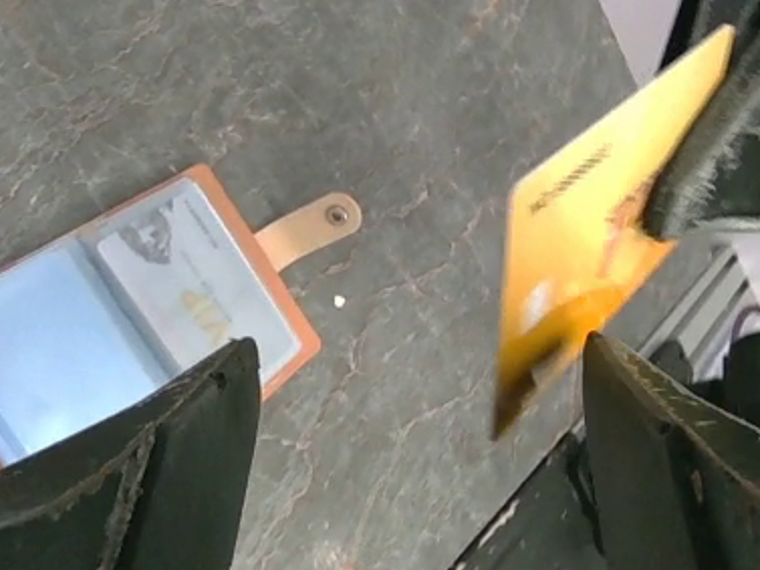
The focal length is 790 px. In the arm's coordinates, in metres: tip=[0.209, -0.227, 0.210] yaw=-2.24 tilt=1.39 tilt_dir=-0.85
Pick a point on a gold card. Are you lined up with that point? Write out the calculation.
Gold card: at (581, 250)
Going straight down, the gripper lands at: (418, 362)
Gap right in the picture ≈ 0.010 m
Gap up in the picture ≈ 0.016 m
Picture right, in the arm's axes = (cos(yaw), sin(yaw)) = (cos(-2.24), sin(-2.24)) = (-0.620, -0.784)
Picture up, in the arm's axes = (-sin(yaw), cos(yaw)) = (0.784, -0.620)
Move = gap right × picture right + gap up × picture up = 0.010 × (-0.620, -0.784) + 0.016 × (0.784, -0.620) = (0.006, -0.018) m
Target = tip + move = (0.209, -0.227) + (0.006, -0.018) = (0.215, -0.245) m
Distance to move = √(0.006² + (-0.018)²) = 0.019 m
Lined up (within 0.02 m)? 0.019 < 0.02, so yes
